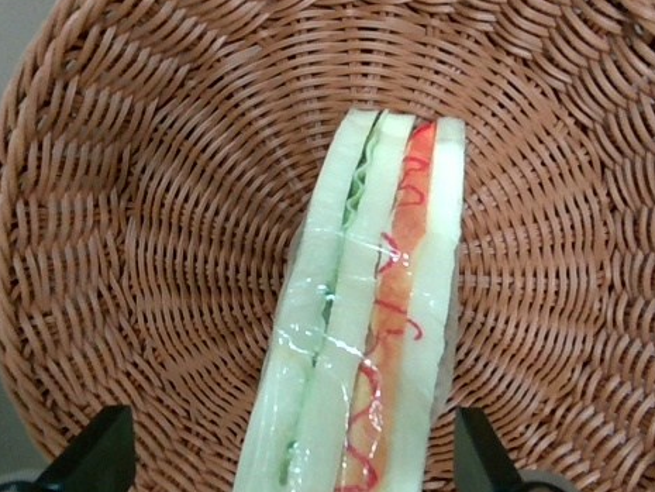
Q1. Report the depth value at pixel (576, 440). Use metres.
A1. about 0.233 m

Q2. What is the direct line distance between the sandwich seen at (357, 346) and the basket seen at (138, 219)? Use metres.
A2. about 0.138 m

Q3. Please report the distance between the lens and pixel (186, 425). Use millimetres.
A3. about 265 mm

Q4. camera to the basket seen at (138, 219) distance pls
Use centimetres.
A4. about 24.8 cm

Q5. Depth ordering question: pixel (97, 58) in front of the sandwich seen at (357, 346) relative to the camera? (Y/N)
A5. N

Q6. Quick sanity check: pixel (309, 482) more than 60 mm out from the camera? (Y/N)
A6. Y

